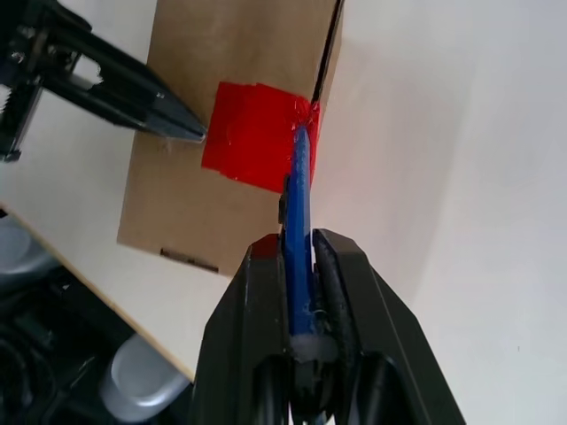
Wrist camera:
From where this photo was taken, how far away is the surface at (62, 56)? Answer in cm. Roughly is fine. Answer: 14cm.
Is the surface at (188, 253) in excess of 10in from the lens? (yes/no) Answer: no
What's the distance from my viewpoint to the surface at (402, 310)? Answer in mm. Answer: About 66mm from the camera.
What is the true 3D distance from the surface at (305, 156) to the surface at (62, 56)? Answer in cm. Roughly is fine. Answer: It comes to 11cm.
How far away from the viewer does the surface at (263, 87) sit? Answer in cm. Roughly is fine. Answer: It's about 14cm away.
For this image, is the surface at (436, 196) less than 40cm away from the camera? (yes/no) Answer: yes
